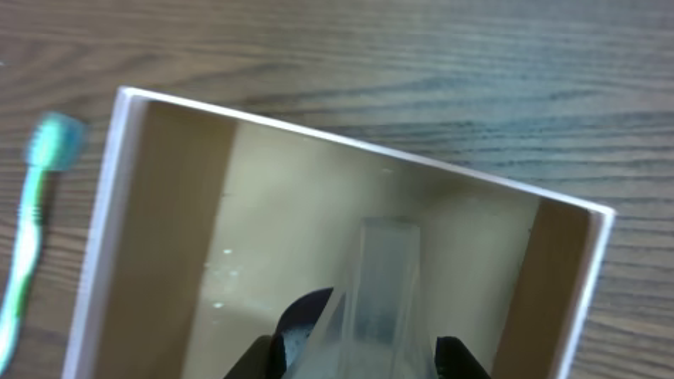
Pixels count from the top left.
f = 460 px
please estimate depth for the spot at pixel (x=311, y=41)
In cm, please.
Maybe 27.6 cm.

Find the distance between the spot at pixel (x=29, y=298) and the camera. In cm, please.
It's about 32.5 cm away.

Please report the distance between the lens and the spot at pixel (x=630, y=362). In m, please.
0.241 m from the camera.

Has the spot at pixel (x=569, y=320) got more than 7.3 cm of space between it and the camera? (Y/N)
Y.

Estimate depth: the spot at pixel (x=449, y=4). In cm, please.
Roughly 25.8 cm from the viewpoint.

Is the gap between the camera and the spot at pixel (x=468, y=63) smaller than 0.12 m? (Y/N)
N.

